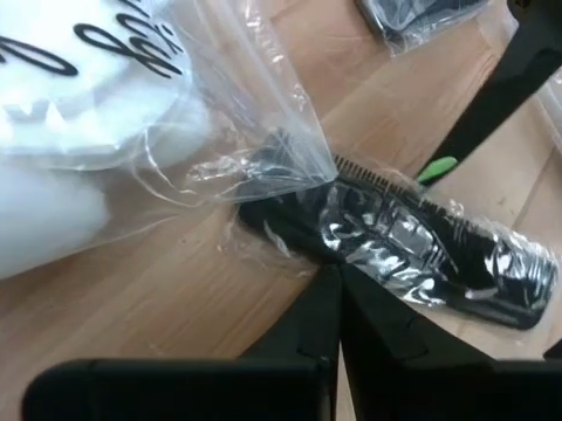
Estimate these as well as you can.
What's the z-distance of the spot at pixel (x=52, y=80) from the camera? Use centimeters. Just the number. 7.0
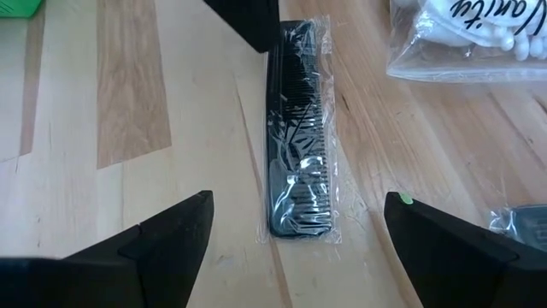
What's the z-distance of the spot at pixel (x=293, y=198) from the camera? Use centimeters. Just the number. 13.1
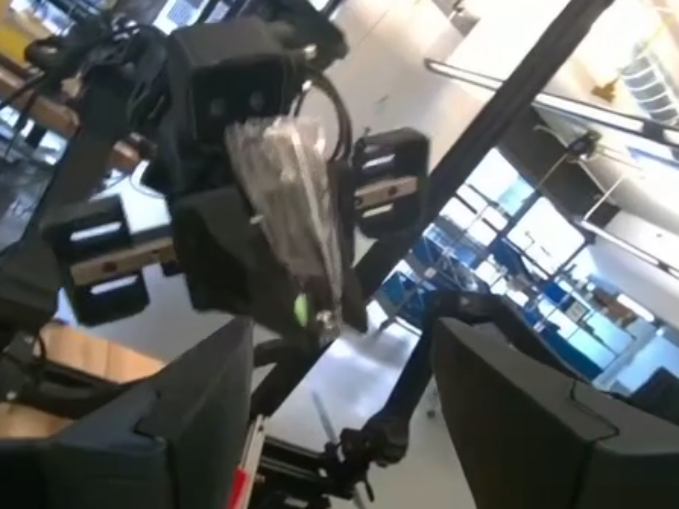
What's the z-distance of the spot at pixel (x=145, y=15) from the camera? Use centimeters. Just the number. 290.4
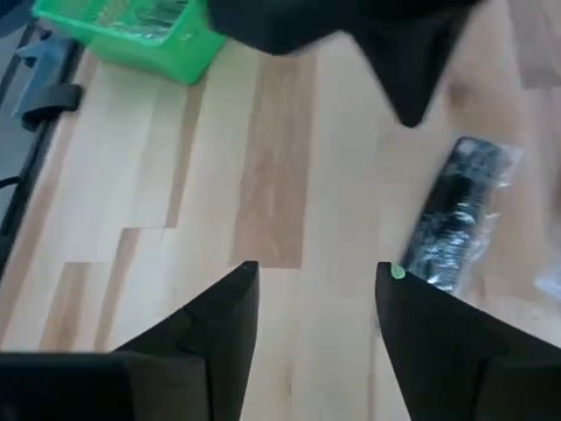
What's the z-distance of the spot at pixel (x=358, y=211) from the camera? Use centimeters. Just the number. 23.0
